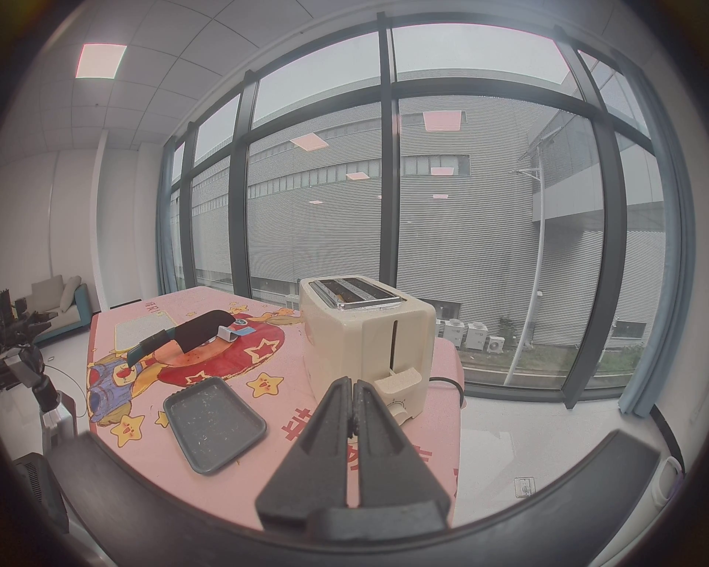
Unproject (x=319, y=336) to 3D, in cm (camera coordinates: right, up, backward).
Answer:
(-3.9, -6.1, -21.3)

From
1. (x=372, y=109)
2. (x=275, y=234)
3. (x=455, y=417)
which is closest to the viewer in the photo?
(x=455, y=417)

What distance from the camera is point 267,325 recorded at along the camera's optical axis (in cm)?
49.5

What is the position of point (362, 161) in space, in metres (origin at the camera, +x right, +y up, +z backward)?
(0.056, 0.806, -1.144)

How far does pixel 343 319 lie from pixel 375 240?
109.7 cm

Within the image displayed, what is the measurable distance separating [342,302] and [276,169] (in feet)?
5.681

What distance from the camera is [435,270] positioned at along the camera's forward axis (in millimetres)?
1094

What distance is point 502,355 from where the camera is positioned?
39.99 inches

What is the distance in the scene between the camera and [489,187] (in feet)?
2.848

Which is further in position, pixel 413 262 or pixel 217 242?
pixel 217 242

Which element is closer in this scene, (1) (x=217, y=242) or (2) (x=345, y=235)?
(2) (x=345, y=235)

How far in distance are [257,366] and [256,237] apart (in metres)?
1.679

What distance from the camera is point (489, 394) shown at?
104.0 centimetres

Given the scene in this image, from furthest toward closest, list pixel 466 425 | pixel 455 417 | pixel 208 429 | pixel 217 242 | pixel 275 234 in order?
pixel 217 242 → pixel 275 234 → pixel 466 425 → pixel 455 417 → pixel 208 429

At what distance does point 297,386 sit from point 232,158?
2.103m

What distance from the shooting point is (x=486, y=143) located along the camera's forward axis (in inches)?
31.94

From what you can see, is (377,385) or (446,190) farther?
(446,190)

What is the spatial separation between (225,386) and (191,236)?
10.162ft

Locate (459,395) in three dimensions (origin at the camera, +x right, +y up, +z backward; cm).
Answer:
(17.0, -18.3, -25.9)

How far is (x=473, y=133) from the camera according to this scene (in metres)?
0.830

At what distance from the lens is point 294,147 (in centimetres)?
133.6

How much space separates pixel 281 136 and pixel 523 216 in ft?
6.259

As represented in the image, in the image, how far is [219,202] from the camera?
5.958 ft
